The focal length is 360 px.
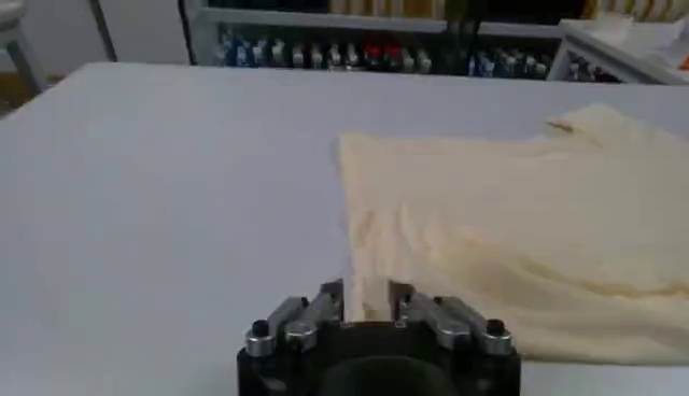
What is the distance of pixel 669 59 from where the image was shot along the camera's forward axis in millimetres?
855

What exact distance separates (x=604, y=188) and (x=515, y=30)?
1.13m

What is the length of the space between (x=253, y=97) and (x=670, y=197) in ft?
1.85

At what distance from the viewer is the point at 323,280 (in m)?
0.29

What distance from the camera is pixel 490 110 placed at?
0.57 m

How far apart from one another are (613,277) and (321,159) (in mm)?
314

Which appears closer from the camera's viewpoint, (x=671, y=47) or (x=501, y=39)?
(x=671, y=47)

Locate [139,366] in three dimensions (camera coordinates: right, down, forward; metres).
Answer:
(-0.133, 0.105, 0.227)

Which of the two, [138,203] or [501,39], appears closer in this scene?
[138,203]

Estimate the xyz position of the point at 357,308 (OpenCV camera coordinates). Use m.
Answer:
(0.009, 0.079, 0.267)

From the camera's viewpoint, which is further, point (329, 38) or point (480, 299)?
point (329, 38)

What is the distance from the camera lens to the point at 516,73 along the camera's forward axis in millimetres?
1437

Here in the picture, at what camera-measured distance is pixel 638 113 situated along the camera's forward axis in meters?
0.60

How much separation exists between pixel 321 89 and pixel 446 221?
33.9 centimetres

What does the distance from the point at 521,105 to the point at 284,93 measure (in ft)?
1.29

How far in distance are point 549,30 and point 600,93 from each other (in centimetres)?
82.1

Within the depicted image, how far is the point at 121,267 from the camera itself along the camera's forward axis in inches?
11.24

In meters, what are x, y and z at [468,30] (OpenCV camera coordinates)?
(0.433, -0.605, 1.242)

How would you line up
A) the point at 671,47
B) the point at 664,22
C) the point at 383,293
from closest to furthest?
the point at 383,293, the point at 671,47, the point at 664,22

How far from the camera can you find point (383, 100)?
0.57m

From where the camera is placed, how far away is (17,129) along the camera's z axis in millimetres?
431

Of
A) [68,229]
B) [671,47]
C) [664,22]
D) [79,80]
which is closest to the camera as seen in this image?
[68,229]

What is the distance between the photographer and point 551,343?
0.26 metres
